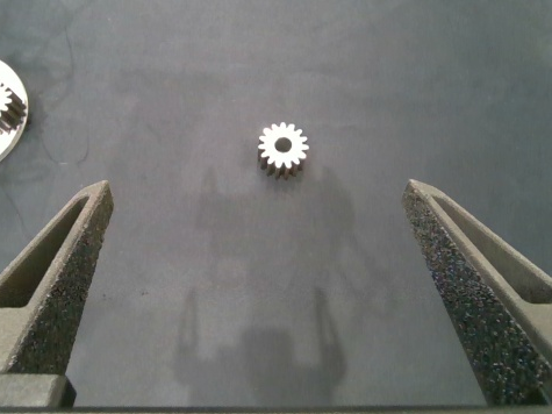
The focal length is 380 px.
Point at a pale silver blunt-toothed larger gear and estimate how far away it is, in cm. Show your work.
Pixel: (282, 147)
Opposite edges: (276, 175), (288, 125)
Span in pixels = √((288 − 276)² + (175 − 125)²) = 51 px
True span ≈ 4.4 cm
Distance from the camera = focal length × true span ÷ span in pixels = 380 × 4.4 ÷ 51 = 32.8 cm
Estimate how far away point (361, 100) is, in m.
0.353
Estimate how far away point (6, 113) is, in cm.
34.1
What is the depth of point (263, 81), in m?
0.364
